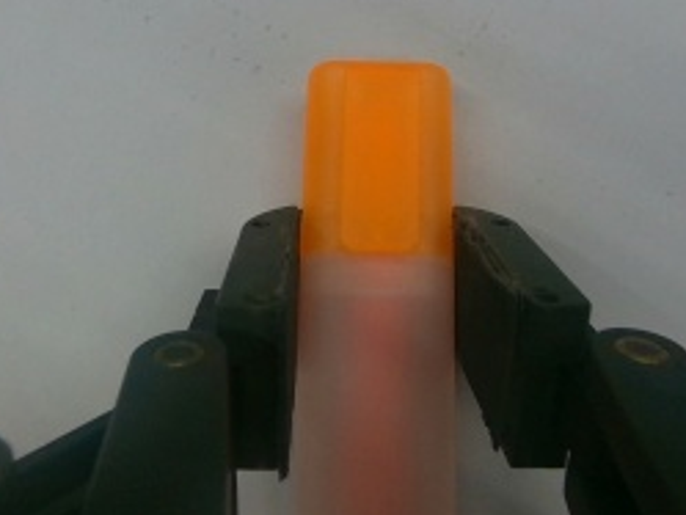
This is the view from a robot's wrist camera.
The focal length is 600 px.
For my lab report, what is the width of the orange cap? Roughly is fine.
2cm.
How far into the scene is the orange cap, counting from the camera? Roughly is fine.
9cm.
